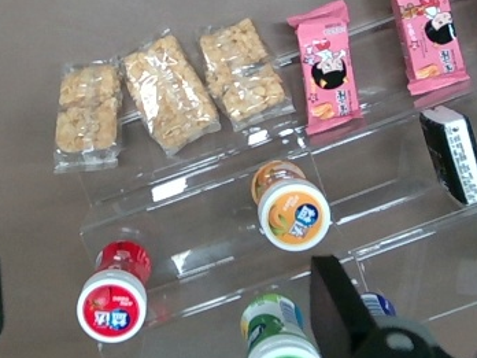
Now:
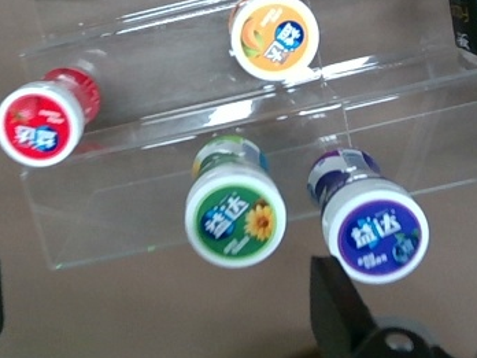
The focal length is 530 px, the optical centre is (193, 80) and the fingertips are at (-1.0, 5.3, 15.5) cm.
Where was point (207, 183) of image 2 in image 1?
[262, 355]
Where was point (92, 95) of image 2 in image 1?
[145, 263]
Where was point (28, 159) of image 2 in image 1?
[105, 337]
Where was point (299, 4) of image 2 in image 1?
[311, 188]
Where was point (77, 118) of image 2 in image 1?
[142, 297]
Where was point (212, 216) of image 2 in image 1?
out of view
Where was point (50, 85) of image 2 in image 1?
[117, 273]
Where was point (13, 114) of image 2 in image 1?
[90, 302]
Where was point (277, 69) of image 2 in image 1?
[300, 242]
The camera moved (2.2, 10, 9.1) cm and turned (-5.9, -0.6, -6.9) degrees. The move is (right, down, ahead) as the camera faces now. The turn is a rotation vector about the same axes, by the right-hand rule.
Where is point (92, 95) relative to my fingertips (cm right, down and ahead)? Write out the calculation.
In image 1: (145, 263)
Lens distortion: small
With the camera's turn undone = (145, 263) rotated by (5.9, 0.6, 6.9) degrees = (134, 197)
Disparity in y = 197 - 95 = 102 px
Pixels from centre = 197 - 80 = 117 px
Depth = (focal length * move down - pixels from centre * move ahead) / disparity = (530 * 10 - 117 * 9.1) / 102 = (5300 - 1064.7) / 102 = 4235.3 / 102 = 41.5 cm
Right of the camera = (x - centre x) * depth / focal length = (92 - 193) * 41.5 / 530 = -7.9 cm
Down from the camera = (y - centre y) * depth / focal length = (95 - 80) * 41.5 / 530 = 1.2 cm
From the fingertips = (right, down, depth) - fingertips = (-7.9, 1.2, 41.5) - (-1.0, 5.3, 15.5) = (-6.9, -4.1, 26.0) cm
Is that point where the fingertips would close? no
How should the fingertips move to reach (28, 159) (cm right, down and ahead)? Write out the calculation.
In image 1: (105, 337)
Lens distortion: small
With the camera's turn undone = (105, 337) rotated by (5.9, 0.6, 6.9) degrees = (89, 261)
Disparity in y = 261 - 159 = 102 px
Pixels from centre = 261 - 80 = 181 px
Depth = (focal length * move down - pixels from centre * move ahead) / disparity = (530 * 10 - 181 * 9.1) / 102 = (5300 - 1647.1) / 102 = 3652.9 / 102 = 35.8 cm
Right of the camera = (x - centre x) * depth / focal length = (28 - 193) * 35.8 / 530 = -11.1 cm
Down from the camera = (y - centre y) * depth / focal length = (159 - 80) * 35.8 / 530 = 5.3 cm
From the fingertips = (right, down, depth) - fingertips = (-11.1, 5.3, 35.8) - (-1.0, 5.3, 15.5) = (-10.1, 0.0, 20.3) cm
Is that point where the fingertips would close? no
